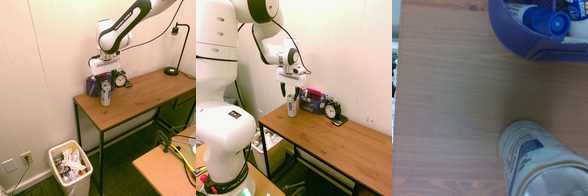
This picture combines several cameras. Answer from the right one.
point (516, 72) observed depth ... 0.28 metres
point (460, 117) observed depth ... 0.28 metres
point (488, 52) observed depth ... 0.28 metres
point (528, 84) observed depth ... 0.28 metres
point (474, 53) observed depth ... 0.28 metres
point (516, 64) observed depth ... 0.28 metres
